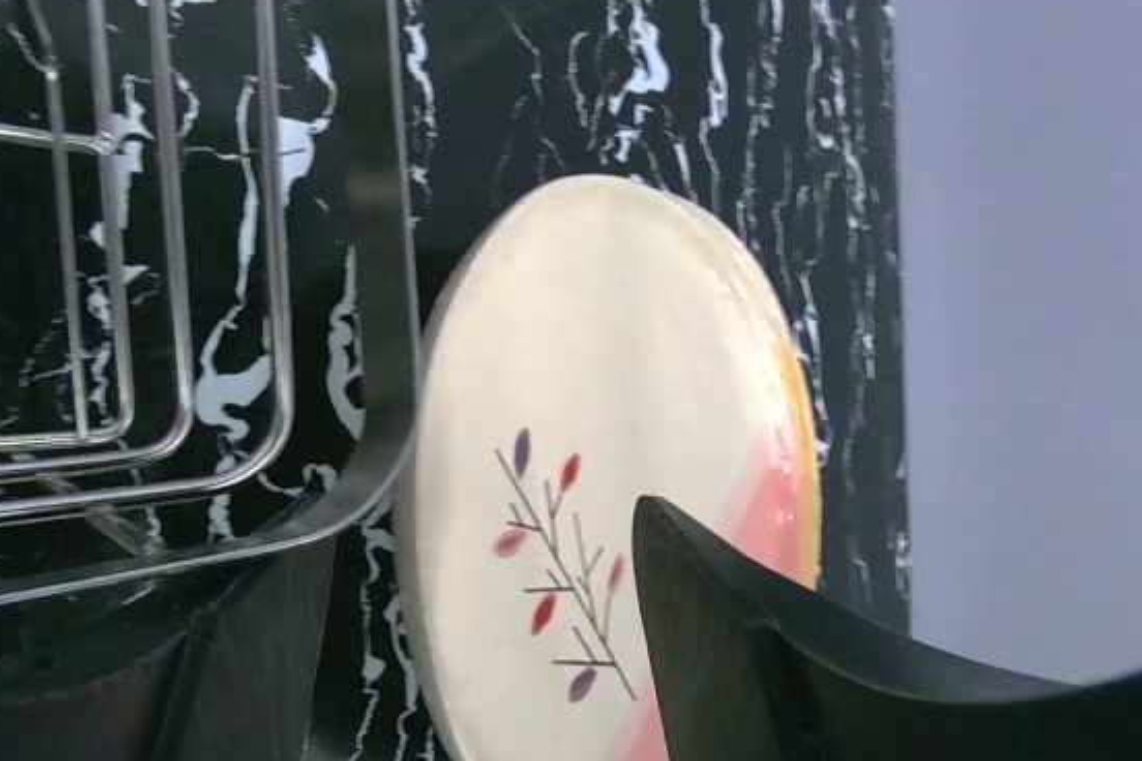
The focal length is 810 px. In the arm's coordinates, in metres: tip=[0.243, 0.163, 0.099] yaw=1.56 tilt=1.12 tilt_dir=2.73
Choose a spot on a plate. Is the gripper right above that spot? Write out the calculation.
Plate: at (613, 362)
Spot straight below the gripper: (268, 513)
Error right in the picture: about 0.089 m
Error up in the picture: about 0.044 m
Picture right, in the arm's axes = (cos(yaw), sin(yaw)) = (cos(1.56), sin(1.56)) = (0.011, 1.000)
Picture up, in the arm's axes = (-sin(yaw), cos(yaw)) = (-1.000, 0.011)
Move = error right * picture right + error up * picture up = 0.089 * (0.011, 1.000) + 0.044 * (-1.000, 0.011) = (-0.043, 0.089) m
Goal = tip + move = (0.243, 0.163) + (-0.043, 0.089) = (0.200, 0.252) m
Distance to move = sqrt((-0.043)^2 + 0.089^2) = 0.099 m
Lined up (within 0.02 m)? 0.099 >= 0.02, so no
